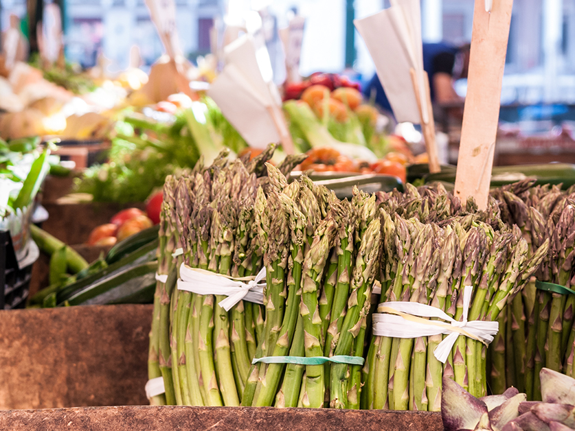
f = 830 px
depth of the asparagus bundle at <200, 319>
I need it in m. Somewhere near 0.635 metres.
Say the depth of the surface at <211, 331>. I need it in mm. It's about 636 millimetres away.
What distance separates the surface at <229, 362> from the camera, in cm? 62.8 centimetres, roughly.
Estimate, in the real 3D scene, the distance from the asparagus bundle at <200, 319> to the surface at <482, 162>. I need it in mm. It comes to 256 millimetres.
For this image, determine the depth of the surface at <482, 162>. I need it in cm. 66.6 centimetres or so.
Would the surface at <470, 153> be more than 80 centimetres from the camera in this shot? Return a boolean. false
